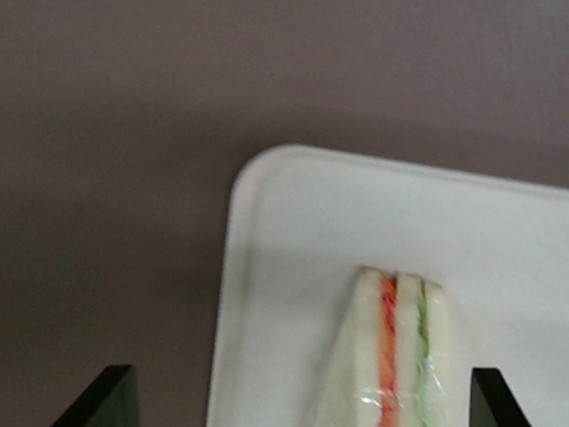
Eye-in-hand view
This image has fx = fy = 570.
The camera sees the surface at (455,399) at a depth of 0.32 m.
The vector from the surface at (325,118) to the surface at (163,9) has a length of 0.10 m.
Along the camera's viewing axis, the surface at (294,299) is 0.32 m out.
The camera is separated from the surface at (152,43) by 0.30 m.
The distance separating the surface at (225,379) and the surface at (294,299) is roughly 0.06 m.
